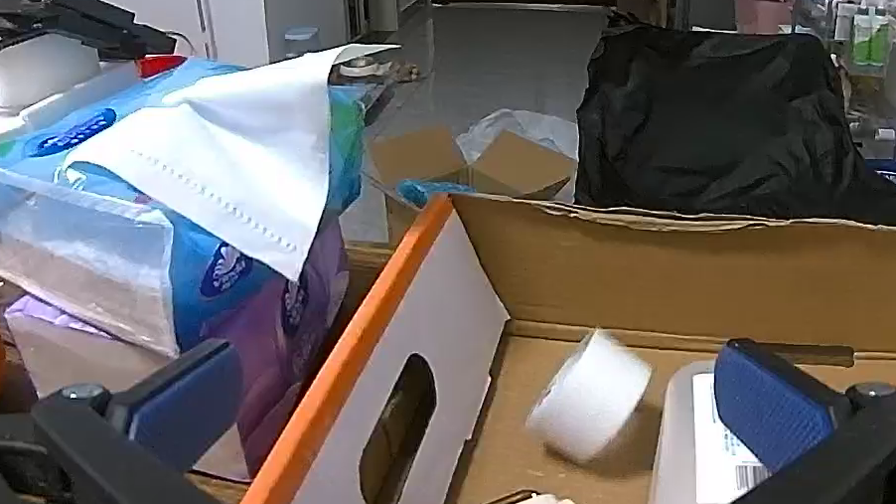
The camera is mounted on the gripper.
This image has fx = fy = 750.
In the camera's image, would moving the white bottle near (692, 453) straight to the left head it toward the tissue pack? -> yes
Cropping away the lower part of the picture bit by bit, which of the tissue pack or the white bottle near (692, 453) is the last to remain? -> the tissue pack
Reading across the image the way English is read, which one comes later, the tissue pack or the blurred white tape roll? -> the blurred white tape roll
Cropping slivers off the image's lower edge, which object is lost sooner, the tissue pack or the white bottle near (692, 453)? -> the white bottle
